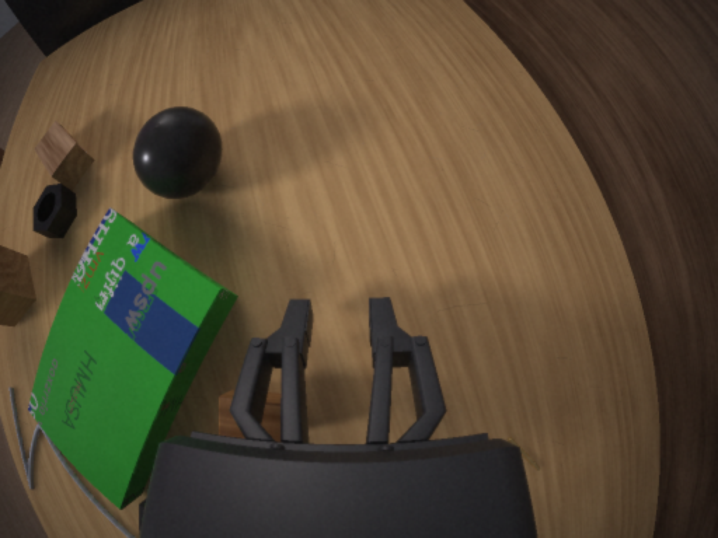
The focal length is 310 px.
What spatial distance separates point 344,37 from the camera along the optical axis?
0.733 ft

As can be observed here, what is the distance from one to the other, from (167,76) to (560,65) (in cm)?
45.6

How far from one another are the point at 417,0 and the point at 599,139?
0.28 m

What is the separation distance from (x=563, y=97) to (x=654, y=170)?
160mm

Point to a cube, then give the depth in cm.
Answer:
(17,286), 13.0 cm

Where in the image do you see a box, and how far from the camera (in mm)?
(124, 355), 126 mm

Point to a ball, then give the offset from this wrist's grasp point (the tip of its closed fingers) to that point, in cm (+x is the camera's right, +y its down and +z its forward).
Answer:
[177,153], offset (-8.4, -7.9, -2.0)

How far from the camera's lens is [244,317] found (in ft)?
0.54

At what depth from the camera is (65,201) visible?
15.3cm

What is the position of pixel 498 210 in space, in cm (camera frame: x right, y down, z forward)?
(9.7, -4.0, 19.6)

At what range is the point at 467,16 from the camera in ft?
0.83

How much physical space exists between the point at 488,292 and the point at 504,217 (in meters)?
0.06

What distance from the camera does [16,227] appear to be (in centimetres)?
15.7

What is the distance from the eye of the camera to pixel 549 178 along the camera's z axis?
0.21 meters

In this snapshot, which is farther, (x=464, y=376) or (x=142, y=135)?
(x=464, y=376)

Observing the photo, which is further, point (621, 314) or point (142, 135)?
point (621, 314)

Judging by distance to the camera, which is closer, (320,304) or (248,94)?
(320,304)

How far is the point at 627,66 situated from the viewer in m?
0.19

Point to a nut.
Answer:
(61,213)

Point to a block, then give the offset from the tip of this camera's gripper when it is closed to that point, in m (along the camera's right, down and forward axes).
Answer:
[63, 156], offset (-0.218, -0.106, -0.005)

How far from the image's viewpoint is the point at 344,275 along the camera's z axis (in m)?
0.18

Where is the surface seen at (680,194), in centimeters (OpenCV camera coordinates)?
(34.1, -7.9, 19.0)
